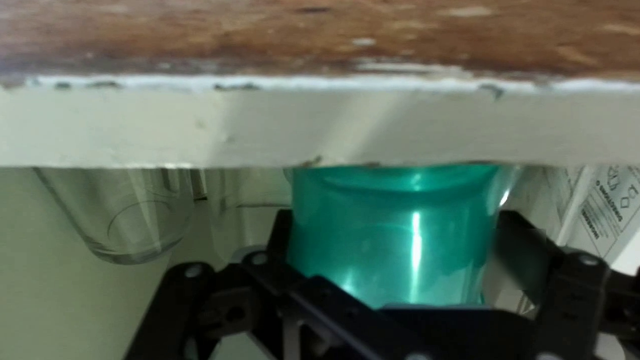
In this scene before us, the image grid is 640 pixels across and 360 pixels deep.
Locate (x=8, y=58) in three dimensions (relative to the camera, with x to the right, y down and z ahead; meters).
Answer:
(-0.067, -0.026, 0.081)

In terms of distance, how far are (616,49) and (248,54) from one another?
9.7 cm

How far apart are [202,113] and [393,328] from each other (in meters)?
0.06

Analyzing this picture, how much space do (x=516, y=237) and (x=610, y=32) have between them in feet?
0.24

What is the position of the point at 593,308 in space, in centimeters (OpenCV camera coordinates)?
(6.4, 3.0, 8.6)

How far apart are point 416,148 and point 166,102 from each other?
55 millimetres

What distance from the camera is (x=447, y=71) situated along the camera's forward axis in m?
0.08

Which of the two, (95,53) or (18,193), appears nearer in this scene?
(95,53)

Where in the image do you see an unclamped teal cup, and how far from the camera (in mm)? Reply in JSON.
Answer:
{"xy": [371, 245], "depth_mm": 134}

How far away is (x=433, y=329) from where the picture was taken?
87 millimetres

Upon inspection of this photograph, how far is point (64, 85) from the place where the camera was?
0.07m

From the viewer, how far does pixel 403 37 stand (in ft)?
0.34

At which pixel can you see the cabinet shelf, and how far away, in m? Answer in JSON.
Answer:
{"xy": [150, 124], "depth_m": 0.078}

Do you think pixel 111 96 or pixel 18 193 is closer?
pixel 111 96

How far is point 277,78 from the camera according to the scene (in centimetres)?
7.6

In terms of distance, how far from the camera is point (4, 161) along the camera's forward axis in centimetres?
8.2

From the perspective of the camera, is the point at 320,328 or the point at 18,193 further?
the point at 18,193

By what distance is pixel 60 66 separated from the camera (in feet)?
0.26

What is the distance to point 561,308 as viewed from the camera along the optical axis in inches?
3.37
